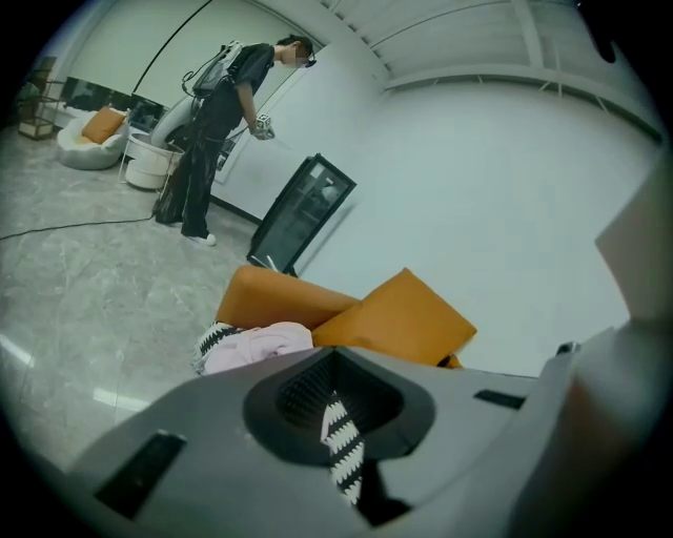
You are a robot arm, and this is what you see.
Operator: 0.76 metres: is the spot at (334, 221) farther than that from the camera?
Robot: Yes.
